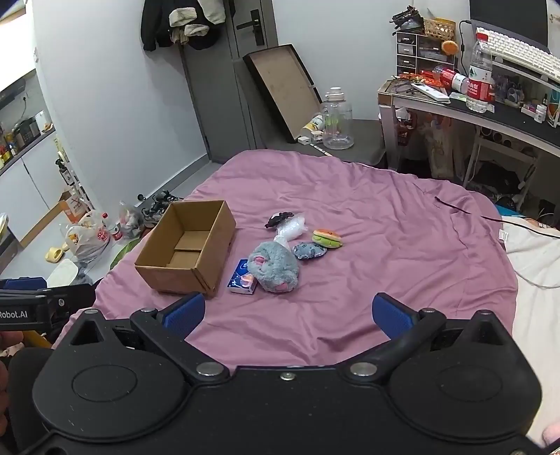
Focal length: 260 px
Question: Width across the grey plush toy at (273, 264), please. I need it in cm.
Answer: The grey plush toy at (273, 264): about 10.5 cm.

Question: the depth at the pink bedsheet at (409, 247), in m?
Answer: Roughly 0.515 m from the viewpoint.

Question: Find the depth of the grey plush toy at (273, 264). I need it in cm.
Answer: 45.8 cm, roughly.

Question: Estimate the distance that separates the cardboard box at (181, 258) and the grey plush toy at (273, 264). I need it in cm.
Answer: It's about 26.9 cm.

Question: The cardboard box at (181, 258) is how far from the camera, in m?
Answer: Approximately 0.596 m.

